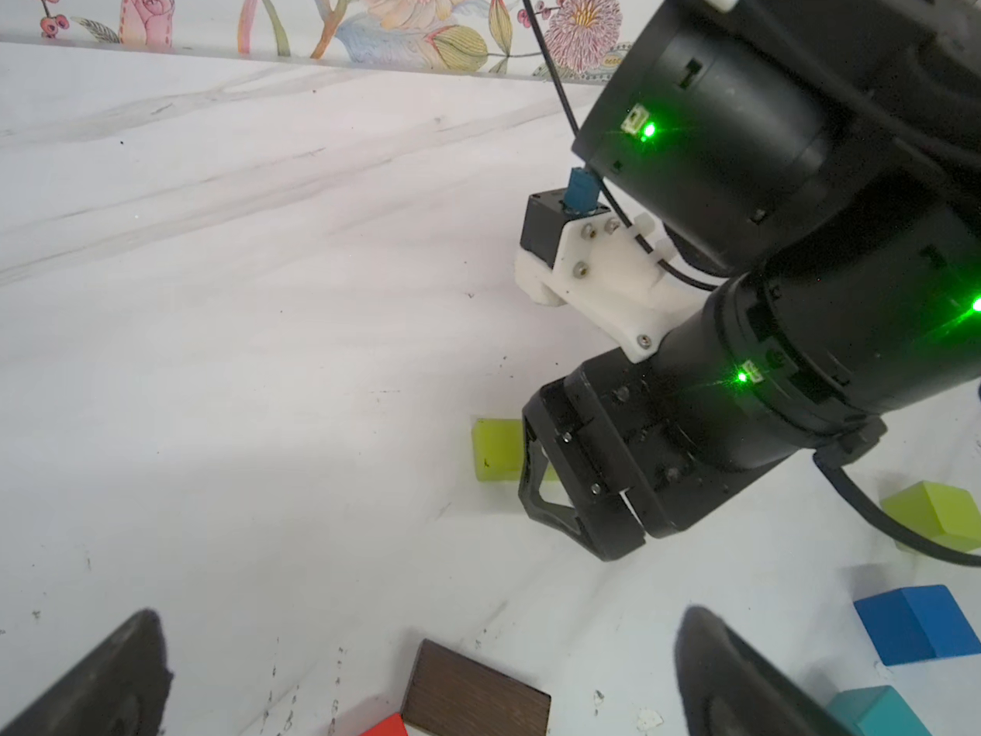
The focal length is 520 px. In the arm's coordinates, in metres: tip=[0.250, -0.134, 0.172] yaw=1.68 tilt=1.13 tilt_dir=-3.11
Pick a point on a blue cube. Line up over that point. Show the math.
Blue cube: pixel (913, 619)
Spot straight below the gripper: (355, 721)
Error right in the picture ≈ 0.272 m
Error up in the picture ≈ 0.039 m
Picture right, in the arm's axes = (cos(yaw), sin(yaw)) = (cos(1.68), sin(1.68)) = (-0.109, 0.994)
Picture up, in the arm's axes = (-sin(yaw), cos(yaw)) = (-0.994, -0.109)
Move = error right × picture right + error up × picture up = 0.272 × (-0.109, 0.994) + 0.039 × (-0.994, -0.109) = (-0.068, 0.266) m
New position = tip + move = (0.250, -0.134) + (-0.068, 0.266) = (0.182, 0.132) m
Length of the move = √((-0.068)² + 0.266²) = 0.275 m
Lined up before the move (within 0.02 m)? 0.275 ≥ 0.02, so no
